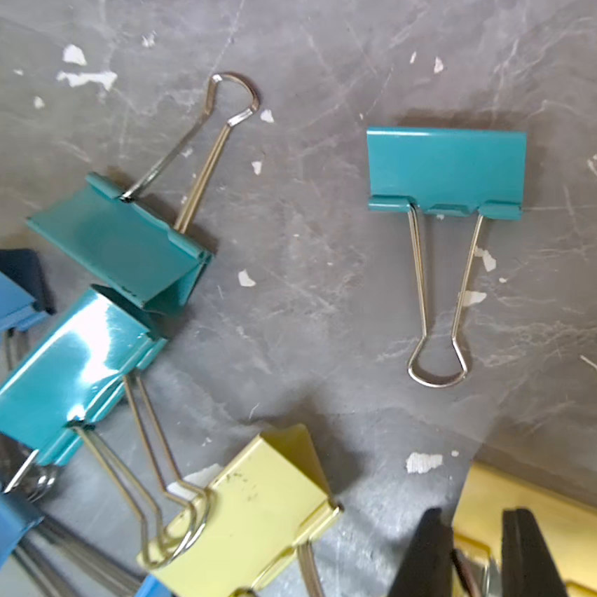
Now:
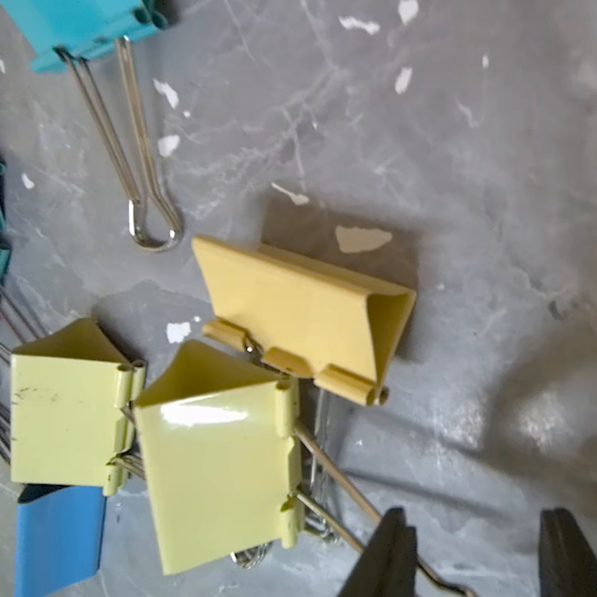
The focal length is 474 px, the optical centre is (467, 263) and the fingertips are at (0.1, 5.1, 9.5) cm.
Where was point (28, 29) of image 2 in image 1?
[378, 174]
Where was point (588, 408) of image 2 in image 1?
out of view
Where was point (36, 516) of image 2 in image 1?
out of view
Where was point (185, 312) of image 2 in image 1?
[441, 445]
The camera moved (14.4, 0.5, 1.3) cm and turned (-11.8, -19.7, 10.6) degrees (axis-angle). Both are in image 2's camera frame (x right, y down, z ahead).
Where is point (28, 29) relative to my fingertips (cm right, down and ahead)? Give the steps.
Same point in image 1: (378, 174)
Lens distortion: small
Without the rotation = (378, 174) rotated by (11.8, 19.7, -10.6) degrees = (517, 72)
Parallax in x = 517 - 28 = 489 px
Pixels from centre = 517 - 467 = 50 px
Depth = (focal length * move right - pixels from centre * move ahead) / parallax = (474 * 14.4 - 50 * 1.3) / 489 = (6825.6 - 65) / 489 = 6760.6 / 489 = 13.8 cm
Right of the camera ≈ -12.9 cm
Down from the camera ≈ -6.4 cm
From the fingertips = (right, down, depth) - fingertips = (-12.9, -6.4, 13.8) - (0.1, 5.1, 9.5) = (-13.0, -11.5, 4.3) cm
Between the fingers? no
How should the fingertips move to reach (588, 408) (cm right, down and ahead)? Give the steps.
Same point in image 1: out of view, so can't triangulate
Depth ≈ 10.0 cm
Right of the camera ≈ 2.6 cm
Down from the camera ≈ 2.9 cm
From the fingertips = (right, down, depth) - fingertips = (2.6, 2.9, 10.0) - (0.1, 5.1, 9.5) = (2.5, -2.2, 0.5) cm
Between the fingers? maybe
